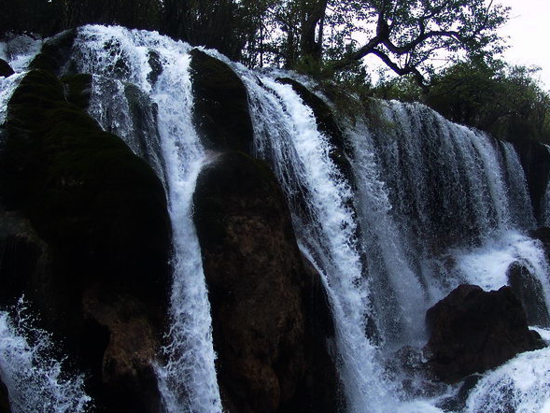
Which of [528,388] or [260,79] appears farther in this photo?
[260,79]

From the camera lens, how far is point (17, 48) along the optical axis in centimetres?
1810

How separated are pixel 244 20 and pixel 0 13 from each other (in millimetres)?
7790

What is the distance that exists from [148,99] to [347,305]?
5.25 meters

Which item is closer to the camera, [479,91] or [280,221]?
[280,221]

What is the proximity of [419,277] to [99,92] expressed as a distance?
8393 millimetres

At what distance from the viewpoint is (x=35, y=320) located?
9.70m

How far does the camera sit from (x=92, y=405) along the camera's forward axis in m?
9.58

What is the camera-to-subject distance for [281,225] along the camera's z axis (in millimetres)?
12134

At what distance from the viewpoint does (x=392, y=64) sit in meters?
25.9

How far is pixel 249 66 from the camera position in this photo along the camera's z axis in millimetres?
25292

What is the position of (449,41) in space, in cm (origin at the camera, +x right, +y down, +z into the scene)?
(596, -559, 2584)

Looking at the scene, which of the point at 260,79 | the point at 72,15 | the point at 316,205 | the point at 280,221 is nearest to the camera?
the point at 280,221

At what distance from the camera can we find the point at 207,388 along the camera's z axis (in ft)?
33.6

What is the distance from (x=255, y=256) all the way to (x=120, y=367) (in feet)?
9.39

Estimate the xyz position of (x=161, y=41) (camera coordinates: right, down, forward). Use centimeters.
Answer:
(-259, -374, 1751)

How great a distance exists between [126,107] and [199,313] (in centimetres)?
453

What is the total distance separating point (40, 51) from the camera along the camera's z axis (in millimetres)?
16418

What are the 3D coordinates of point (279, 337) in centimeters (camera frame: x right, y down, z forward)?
(7, 199, 1125)

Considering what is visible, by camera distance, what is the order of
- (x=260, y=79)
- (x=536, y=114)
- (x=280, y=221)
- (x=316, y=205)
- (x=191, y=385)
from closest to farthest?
(x=191, y=385) < (x=280, y=221) < (x=316, y=205) < (x=260, y=79) < (x=536, y=114)

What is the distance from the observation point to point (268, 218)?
39.5 ft

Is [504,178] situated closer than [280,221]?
No

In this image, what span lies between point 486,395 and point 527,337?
1.99m
